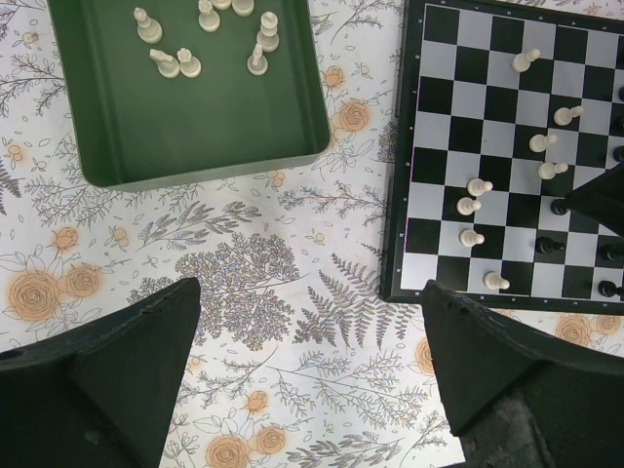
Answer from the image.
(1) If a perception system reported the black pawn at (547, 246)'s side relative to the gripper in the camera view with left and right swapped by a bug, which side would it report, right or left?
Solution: Left
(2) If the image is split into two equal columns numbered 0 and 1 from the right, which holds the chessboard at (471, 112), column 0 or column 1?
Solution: Column 0
